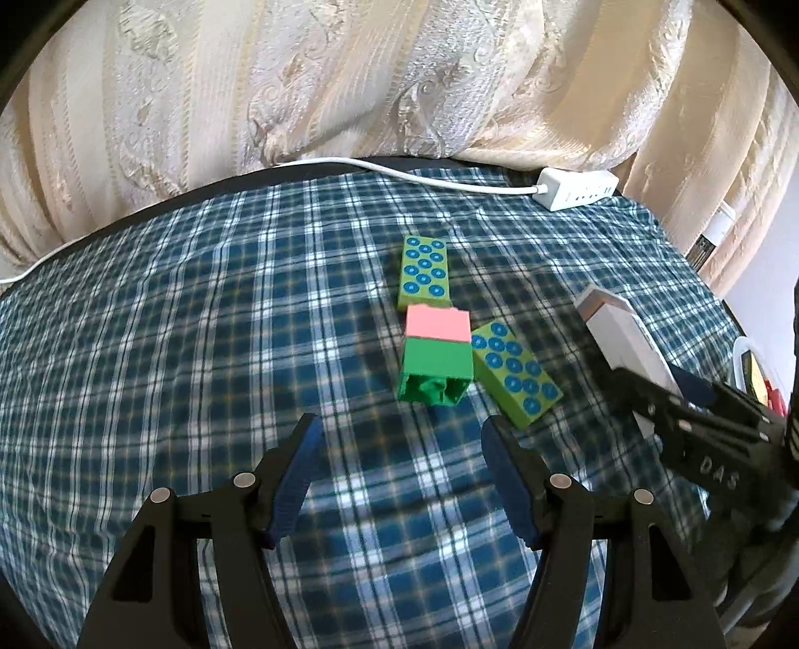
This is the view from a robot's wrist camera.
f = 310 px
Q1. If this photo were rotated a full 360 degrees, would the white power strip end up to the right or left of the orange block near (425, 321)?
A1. right

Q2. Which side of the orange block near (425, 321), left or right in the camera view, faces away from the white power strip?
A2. left

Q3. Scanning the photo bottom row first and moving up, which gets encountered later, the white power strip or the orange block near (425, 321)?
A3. the white power strip

